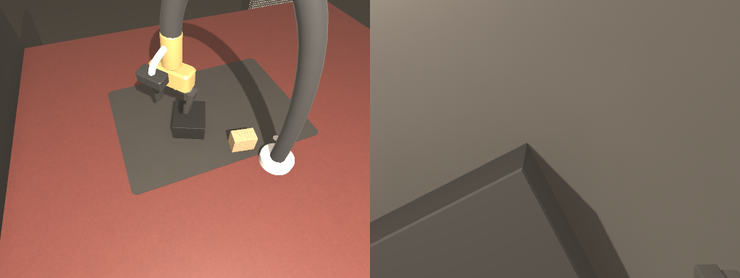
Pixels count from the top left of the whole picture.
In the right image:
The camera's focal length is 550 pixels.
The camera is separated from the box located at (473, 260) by 0.20 m.
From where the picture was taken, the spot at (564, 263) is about 0.20 m away.
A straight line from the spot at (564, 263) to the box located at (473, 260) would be 0.03 m long.
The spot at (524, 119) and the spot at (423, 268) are 0.08 m apart.
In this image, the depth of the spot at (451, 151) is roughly 0.24 m.
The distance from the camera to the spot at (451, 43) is 0.23 m.
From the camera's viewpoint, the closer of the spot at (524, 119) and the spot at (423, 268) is the spot at (423, 268).
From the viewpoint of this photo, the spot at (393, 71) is 0.23 m away.
